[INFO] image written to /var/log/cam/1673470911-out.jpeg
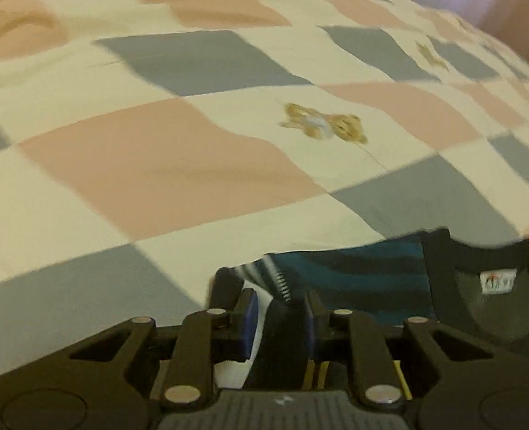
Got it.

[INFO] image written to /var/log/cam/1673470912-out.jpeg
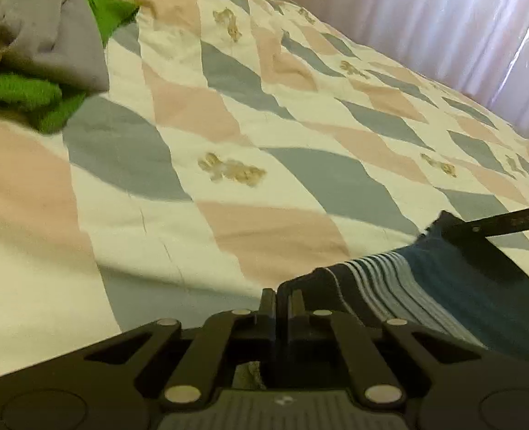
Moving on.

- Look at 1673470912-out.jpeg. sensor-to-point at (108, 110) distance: 14in.
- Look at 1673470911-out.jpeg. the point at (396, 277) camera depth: 8in.
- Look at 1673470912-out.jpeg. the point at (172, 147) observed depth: 15in.
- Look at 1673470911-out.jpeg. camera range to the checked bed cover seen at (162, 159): 8in.
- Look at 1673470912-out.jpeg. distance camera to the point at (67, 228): 10in.
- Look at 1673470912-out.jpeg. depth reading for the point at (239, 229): 13in.
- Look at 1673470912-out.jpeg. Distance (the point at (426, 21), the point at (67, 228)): 67in.
